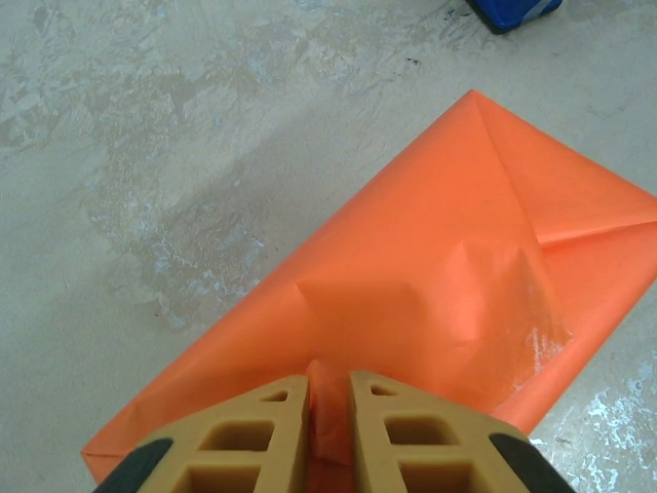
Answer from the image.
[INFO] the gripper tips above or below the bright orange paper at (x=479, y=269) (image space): below
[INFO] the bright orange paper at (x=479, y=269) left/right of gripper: right
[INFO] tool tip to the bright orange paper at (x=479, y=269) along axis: 10 millimetres
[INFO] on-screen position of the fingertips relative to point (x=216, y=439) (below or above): above
